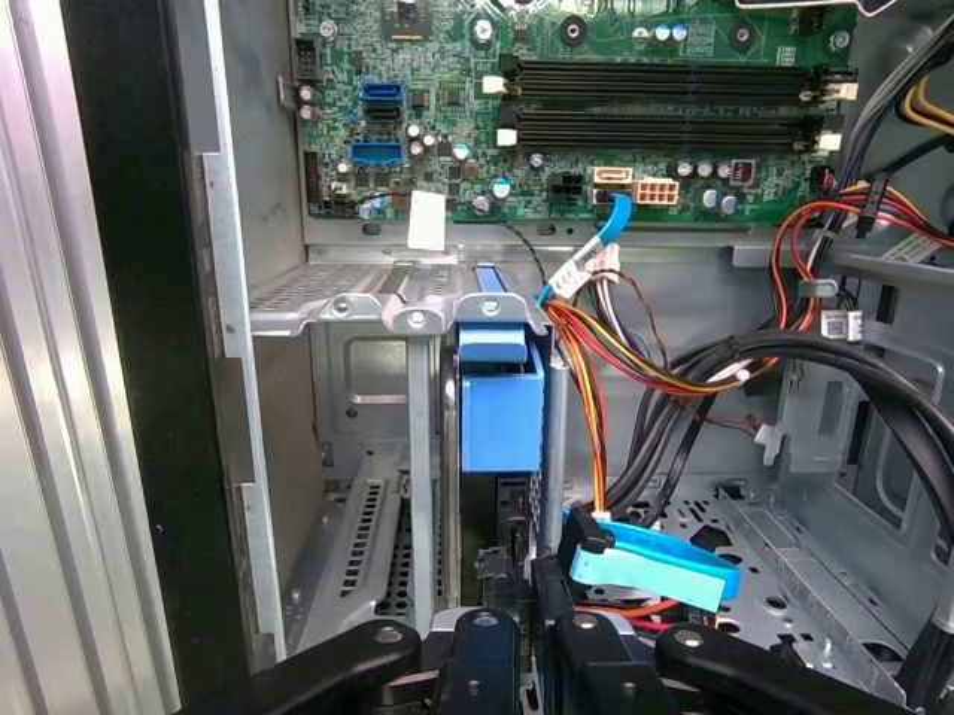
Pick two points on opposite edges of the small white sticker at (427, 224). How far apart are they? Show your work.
Actual size ≈ 2.2 cm
Endpoints: (425, 249), (430, 193)
Size in pixels = √((430 - 425)² + (249 - 193)²) = 56 px
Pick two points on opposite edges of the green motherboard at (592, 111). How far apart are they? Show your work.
Actual size ≈ 23.7 cm
Endpoints: (300, 111), (839, 111)
Size in pixels = 839 - 300 = 539 px
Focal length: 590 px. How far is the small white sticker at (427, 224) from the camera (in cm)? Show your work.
Depth = focal length × actual size / size in pixels = 590 × 2.2 / 56 = 23.2 cm
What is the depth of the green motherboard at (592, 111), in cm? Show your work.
Depth = focal length × actual size / size in pixels = 590 × 23.7 / 539 = 25.9 cm
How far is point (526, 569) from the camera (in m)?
0.167
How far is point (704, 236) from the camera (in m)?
0.295
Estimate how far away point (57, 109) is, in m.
0.273
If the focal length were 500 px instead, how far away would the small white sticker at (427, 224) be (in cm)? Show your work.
Depth = focal length × actual size / size in pixels = 500 × 2.2 / 56 = 19.6 cm
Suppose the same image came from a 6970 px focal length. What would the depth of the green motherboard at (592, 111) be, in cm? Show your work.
Depth = focal length × actual size / size in pixels = 6970 × 23.7 / 539 = 306.5 cm
